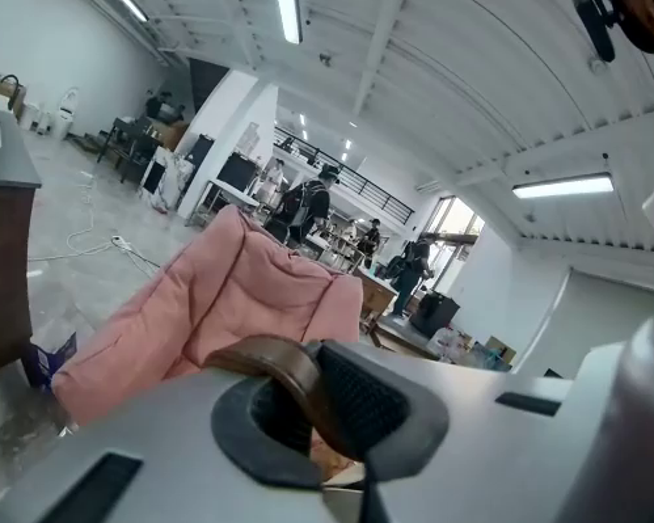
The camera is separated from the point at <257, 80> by 2.2 meters.
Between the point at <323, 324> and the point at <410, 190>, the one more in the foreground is the point at <323, 324>.
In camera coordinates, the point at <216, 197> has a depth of 2.6 meters.
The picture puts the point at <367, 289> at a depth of 2.7 meters.
